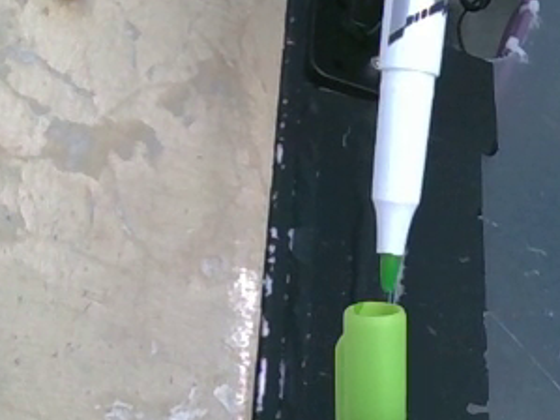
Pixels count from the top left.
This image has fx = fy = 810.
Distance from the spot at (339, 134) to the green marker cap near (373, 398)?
Just about 11.1in.
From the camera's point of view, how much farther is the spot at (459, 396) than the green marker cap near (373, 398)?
Looks like 8.8in.
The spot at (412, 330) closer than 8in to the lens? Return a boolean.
false
